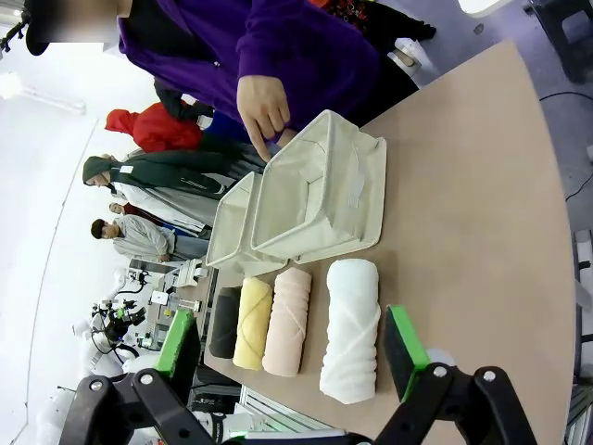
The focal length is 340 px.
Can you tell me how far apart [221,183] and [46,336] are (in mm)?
4185

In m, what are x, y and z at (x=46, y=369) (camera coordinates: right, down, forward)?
(-3.872, 2.160, 3.871)

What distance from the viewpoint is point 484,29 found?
1.474 metres

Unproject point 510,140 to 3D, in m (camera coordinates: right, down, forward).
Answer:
(0.285, -0.119, 0.379)

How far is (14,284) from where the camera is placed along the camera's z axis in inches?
155.14

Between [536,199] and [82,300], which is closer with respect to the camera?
[536,199]

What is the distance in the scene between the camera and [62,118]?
491.9cm

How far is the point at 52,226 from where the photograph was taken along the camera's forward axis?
4.558 m

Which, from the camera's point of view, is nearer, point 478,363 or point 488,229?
point 478,363

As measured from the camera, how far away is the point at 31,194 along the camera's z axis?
4421 millimetres

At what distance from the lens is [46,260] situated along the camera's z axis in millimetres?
4369

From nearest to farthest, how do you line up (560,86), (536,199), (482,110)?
(536,199), (482,110), (560,86)

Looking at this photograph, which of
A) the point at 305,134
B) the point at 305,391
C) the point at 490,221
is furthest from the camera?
the point at 305,134

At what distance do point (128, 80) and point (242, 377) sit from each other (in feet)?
15.756

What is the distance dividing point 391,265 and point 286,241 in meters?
0.199

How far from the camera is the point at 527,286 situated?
12.40 inches

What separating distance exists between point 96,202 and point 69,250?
991mm

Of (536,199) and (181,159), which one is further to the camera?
(181,159)

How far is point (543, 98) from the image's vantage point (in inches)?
43.65

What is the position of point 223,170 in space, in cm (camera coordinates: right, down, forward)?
(-55.1, -44.8, 247.7)

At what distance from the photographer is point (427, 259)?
45.9 cm

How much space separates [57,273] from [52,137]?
2.426 m

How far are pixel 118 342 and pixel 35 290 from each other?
4695mm
